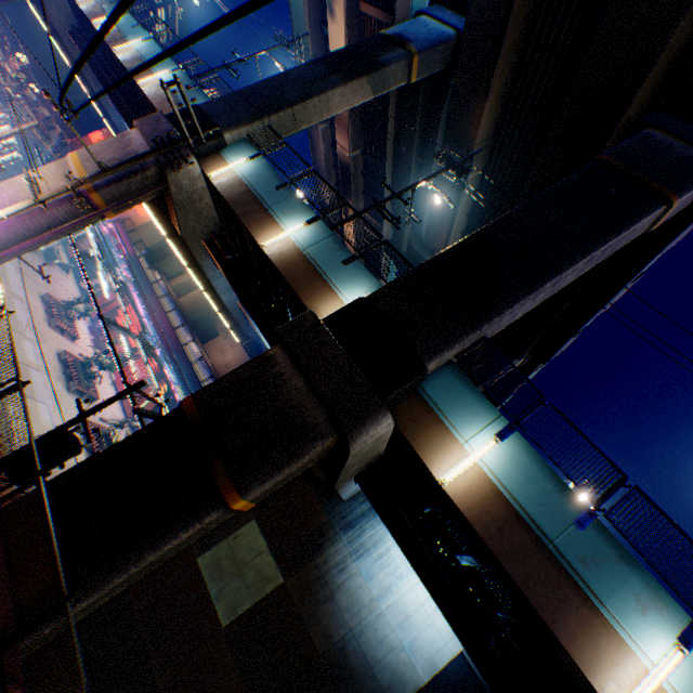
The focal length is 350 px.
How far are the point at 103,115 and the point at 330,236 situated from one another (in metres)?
42.1

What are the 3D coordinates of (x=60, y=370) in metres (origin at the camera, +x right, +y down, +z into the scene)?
(-21.79, 1.85, 26.36)

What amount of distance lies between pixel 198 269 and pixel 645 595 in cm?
2271

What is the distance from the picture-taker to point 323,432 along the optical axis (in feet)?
29.0

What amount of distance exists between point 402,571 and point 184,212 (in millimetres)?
19149

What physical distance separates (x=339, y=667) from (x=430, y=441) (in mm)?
11651

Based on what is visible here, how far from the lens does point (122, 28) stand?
22812 mm

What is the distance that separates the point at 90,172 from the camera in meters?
14.5

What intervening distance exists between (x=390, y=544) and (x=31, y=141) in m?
51.6

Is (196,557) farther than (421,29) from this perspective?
No

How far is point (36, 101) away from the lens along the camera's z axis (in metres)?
43.9

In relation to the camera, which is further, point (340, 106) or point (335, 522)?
point (340, 106)

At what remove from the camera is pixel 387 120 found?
26.6m

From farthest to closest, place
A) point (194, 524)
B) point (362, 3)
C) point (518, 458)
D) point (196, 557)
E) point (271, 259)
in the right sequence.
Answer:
1. point (362, 3)
2. point (196, 557)
3. point (271, 259)
4. point (518, 458)
5. point (194, 524)

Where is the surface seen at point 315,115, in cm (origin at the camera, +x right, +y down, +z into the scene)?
(-154, -1151, 1725)

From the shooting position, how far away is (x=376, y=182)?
32.6 meters

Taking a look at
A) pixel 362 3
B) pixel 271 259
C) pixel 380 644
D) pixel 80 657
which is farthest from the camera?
pixel 362 3

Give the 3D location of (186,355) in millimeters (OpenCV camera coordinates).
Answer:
(-16090, 927, 34906)

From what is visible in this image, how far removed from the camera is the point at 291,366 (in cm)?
970

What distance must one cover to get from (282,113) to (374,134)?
1509cm

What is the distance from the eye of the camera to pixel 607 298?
18.1 m

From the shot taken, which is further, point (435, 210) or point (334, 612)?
point (435, 210)

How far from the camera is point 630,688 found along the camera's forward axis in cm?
682
